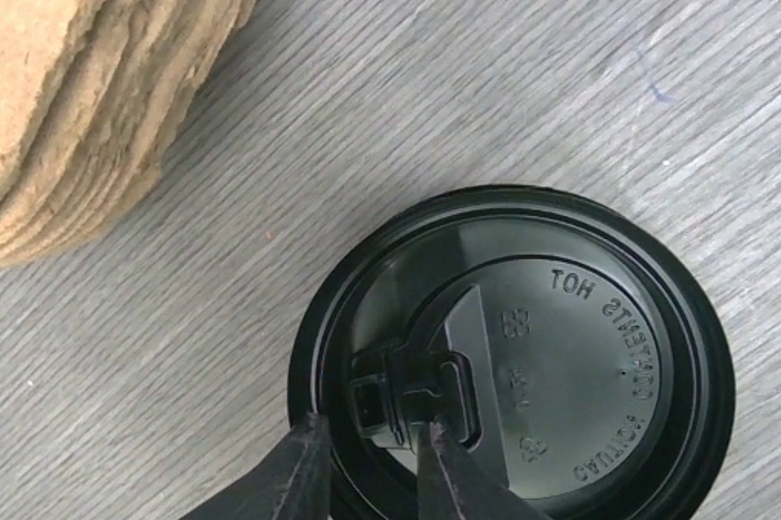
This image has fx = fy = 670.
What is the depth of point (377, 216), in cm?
16.6
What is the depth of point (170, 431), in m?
0.186
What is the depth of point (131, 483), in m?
0.191
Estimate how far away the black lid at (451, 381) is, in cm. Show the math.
Actual span: about 10.0 cm
Edge pixels: (291, 411), (722, 331)
Span in the image = sqrt((722 - 291)^2 + (411 - 331)^2) = 438 px
Distance = focal length * actual span / span in the image = 670 * 10.0 / 438 = 15.3 cm
